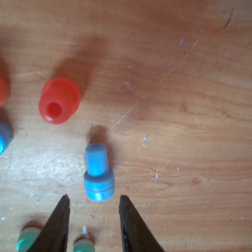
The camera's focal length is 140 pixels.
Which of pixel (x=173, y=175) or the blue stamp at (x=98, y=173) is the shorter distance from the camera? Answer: the blue stamp at (x=98, y=173)
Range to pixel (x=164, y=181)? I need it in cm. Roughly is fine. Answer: approx. 16 cm
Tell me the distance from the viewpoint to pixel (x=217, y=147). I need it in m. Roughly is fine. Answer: approx. 0.16 m
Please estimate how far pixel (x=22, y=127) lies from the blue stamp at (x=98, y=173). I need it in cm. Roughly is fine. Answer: approx. 7 cm
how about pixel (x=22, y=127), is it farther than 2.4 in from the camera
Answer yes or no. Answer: yes
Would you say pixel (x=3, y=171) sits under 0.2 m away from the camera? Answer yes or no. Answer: yes
